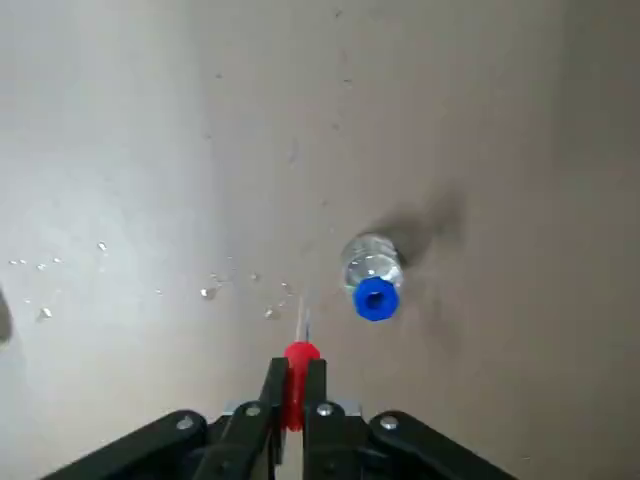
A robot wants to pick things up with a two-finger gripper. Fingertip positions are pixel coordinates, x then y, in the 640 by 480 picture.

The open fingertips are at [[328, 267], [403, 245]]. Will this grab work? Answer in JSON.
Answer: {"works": false, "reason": "slips"}

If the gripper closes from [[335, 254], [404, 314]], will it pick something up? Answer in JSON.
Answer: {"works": true}

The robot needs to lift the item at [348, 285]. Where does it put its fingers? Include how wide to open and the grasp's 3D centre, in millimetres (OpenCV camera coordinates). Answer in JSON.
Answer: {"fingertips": [[334, 287], [408, 270]], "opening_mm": 65, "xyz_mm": [43, 32, 333]}

